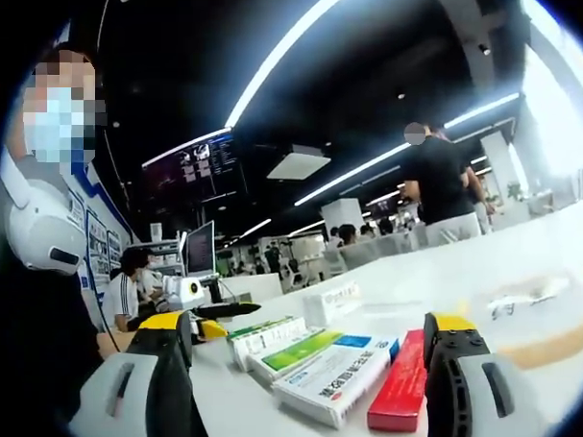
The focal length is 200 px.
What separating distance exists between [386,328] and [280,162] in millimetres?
3519

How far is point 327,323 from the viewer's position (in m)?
0.354

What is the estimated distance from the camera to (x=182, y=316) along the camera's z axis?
93mm

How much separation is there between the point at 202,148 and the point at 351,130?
9.864 feet

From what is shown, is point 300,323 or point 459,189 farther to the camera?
point 459,189

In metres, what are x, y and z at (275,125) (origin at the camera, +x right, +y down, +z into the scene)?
(-0.267, -1.432, 2.894)

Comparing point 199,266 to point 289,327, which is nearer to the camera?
point 289,327

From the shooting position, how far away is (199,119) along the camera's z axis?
230.4 cm

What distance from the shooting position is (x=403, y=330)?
240mm

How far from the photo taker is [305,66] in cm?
191.9

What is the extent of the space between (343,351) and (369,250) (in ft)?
6.593

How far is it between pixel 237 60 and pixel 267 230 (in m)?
4.233

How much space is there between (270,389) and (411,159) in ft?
5.170

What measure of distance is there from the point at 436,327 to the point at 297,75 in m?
2.675

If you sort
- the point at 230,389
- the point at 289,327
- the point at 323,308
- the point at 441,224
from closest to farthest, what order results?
the point at 230,389 < the point at 289,327 < the point at 323,308 < the point at 441,224

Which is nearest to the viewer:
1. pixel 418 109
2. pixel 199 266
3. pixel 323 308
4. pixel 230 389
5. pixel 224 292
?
pixel 230 389

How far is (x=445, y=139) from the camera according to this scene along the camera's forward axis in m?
1.147

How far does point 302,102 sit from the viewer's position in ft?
8.218

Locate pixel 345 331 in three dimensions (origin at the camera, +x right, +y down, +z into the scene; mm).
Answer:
(93, 200, 311)

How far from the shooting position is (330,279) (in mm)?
929

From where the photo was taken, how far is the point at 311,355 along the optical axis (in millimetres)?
201

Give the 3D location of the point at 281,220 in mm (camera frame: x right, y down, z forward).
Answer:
(-254, 51, 5442)
